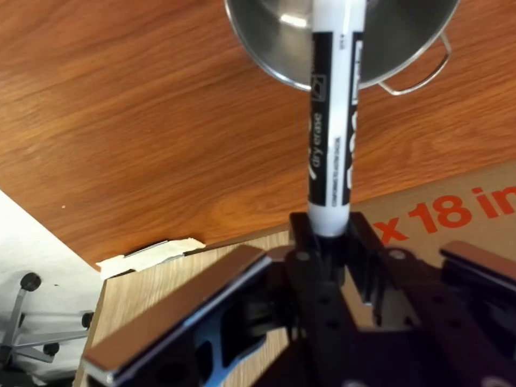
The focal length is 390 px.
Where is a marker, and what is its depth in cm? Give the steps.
Position in the image: (329, 136)
Edges: (310, 115), (355, 119)
Span in pixels = sqrt((355 - 310)^2 + (119 - 115)^2) = 45 px
Real span: about 1.5 cm
Distance from the camera = focal length * real span / span in pixels = 390 * 1.5 / 45 = 13.0 cm
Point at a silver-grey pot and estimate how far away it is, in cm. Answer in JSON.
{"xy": [405, 22], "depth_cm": 17.4}
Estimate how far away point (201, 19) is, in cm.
22.0
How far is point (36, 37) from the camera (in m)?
0.225
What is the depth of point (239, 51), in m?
0.234
